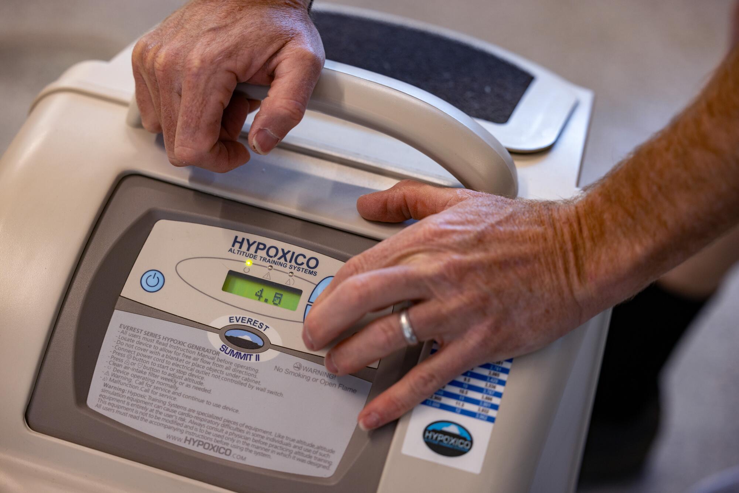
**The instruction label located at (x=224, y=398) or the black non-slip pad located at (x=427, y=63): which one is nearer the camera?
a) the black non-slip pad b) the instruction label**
b

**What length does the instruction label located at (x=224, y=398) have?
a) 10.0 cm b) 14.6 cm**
b

